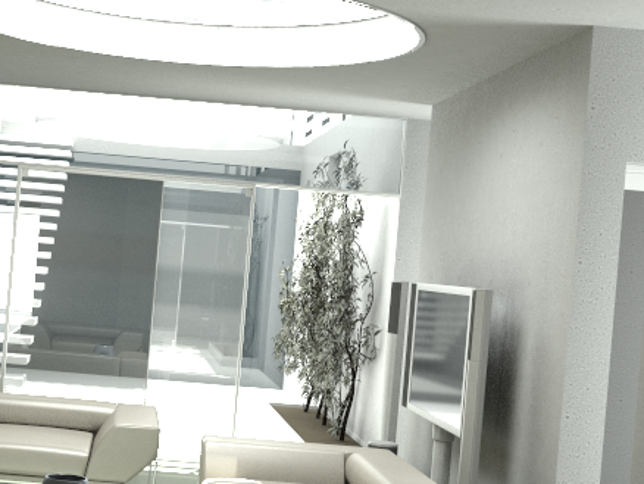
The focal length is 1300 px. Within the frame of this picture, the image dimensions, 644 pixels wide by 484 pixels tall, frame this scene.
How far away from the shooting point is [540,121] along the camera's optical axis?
266 inches

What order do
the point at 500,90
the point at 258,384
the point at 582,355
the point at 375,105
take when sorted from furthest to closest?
the point at 258,384 → the point at 375,105 → the point at 500,90 → the point at 582,355

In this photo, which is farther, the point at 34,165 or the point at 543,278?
the point at 34,165

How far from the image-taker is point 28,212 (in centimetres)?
959

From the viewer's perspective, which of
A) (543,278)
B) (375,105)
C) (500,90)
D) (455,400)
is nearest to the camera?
(543,278)

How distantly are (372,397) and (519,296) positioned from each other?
374cm

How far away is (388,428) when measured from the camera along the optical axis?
856cm

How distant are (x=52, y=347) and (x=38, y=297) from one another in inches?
15.3

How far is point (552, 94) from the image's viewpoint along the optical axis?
6618 mm

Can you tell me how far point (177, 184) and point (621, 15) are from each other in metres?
4.58

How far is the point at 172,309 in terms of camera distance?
973 centimetres

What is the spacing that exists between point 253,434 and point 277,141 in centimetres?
297

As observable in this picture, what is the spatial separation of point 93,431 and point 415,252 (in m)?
3.28

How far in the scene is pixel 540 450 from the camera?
631cm

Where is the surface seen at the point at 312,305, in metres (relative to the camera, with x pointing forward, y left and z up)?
(11.38, 0.09, -0.55)

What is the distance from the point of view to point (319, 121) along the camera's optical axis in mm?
9950

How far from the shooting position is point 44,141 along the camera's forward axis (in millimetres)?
9648

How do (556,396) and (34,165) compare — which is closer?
(556,396)

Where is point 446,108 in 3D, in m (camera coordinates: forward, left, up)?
(8.81, -0.81, 0.88)

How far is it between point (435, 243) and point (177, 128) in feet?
7.46

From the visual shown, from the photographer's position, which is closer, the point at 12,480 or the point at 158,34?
the point at 12,480

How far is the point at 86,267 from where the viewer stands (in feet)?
31.6

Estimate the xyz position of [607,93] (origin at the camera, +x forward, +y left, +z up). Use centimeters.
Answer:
(612, -128, 67)
